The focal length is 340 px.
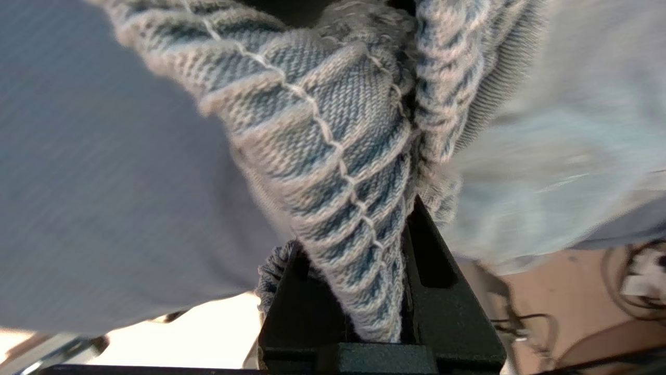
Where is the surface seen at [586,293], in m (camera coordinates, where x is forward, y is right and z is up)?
(1.006, 0.765, -0.305)

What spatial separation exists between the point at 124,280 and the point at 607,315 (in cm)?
130.7

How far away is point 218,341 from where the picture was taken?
84.6cm

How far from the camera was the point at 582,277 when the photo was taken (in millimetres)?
993

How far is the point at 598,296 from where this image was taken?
1010 millimetres

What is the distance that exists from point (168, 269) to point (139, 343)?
2.536 ft

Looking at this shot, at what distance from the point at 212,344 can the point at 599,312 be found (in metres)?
1.134

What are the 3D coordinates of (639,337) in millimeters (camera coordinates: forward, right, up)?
(1010, 927, -439)

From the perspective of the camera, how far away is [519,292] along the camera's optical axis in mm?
999

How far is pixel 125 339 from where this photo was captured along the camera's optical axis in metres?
0.833

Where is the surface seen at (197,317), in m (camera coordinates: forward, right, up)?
(0.835, -0.335, -0.312)

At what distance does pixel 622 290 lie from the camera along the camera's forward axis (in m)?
1.006

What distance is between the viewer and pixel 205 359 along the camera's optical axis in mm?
852

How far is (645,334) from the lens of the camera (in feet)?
3.331

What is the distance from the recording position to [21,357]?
0.752m
